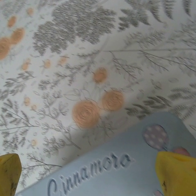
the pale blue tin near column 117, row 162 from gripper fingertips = 0.037 m
